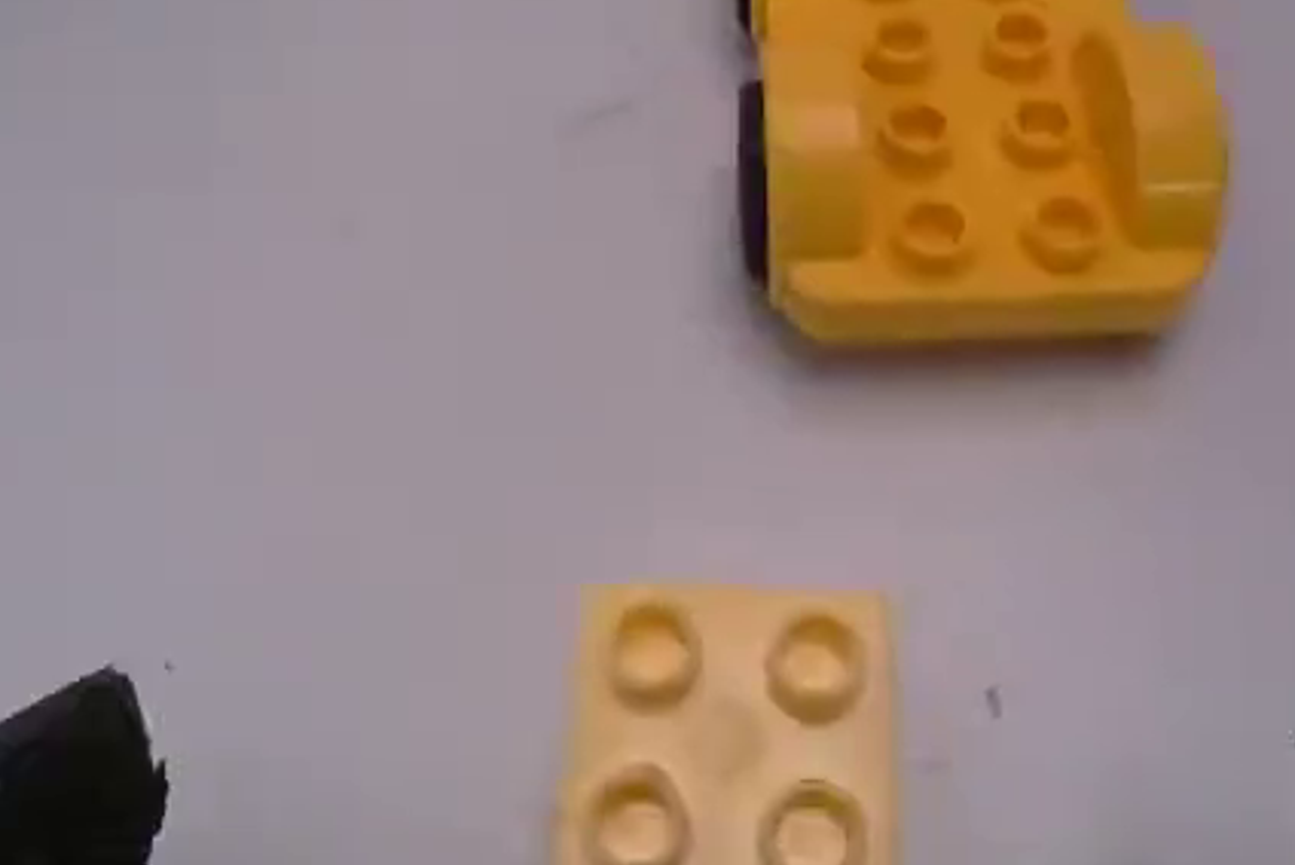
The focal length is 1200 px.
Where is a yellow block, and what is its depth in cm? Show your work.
Position in the image: (725, 817)
Endpoints: (557, 805), (893, 805)
Size in the image = 893 − 557 = 336 px
True size ≈ 3.0 cm
Distance from the camera = focal length × true size / size in the image = 1200 × 3.0 / 336 = 10.7 cm
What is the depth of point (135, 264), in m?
0.171
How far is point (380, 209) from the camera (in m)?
0.176
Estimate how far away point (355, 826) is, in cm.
12.8
